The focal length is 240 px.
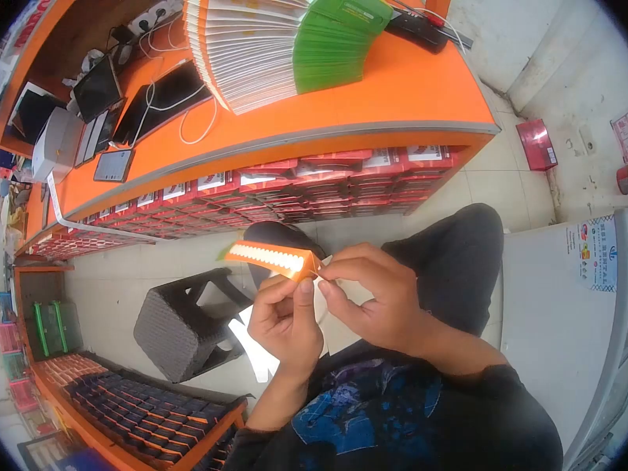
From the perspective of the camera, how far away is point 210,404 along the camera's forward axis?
95.1 centimetres

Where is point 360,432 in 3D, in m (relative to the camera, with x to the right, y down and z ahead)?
(0.059, 0.246, 0.223)

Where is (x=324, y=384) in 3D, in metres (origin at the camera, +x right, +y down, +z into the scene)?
(0.020, 0.282, 0.397)

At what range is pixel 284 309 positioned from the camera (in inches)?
11.46

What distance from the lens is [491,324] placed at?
873 mm

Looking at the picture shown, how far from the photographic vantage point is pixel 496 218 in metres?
0.50

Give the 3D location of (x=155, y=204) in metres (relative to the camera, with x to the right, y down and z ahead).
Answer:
(-0.427, -0.086, 0.546)

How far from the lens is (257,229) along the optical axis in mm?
654

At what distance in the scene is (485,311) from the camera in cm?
42.6

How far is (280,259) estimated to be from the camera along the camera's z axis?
0.844 feet

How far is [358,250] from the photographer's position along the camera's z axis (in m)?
0.25

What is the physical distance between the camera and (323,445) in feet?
0.72
